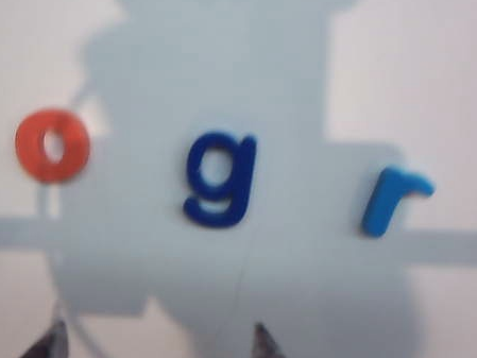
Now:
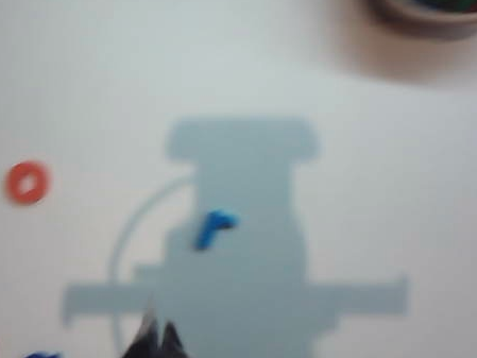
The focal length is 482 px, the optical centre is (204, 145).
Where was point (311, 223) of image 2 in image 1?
out of view
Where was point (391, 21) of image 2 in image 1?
out of view
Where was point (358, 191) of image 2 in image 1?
out of view
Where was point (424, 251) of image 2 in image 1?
out of view
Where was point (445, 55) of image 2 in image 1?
out of view
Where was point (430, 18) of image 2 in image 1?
out of view
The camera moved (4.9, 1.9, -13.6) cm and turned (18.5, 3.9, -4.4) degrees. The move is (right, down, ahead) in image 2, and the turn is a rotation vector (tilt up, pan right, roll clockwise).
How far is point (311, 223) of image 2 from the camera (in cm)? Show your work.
In image 1: out of view, so can't triangulate
Estimated depth ~ 29.1 cm
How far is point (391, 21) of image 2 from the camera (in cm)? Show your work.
In image 1: out of view, so can't triangulate
Estimated depth ~ 30.9 cm
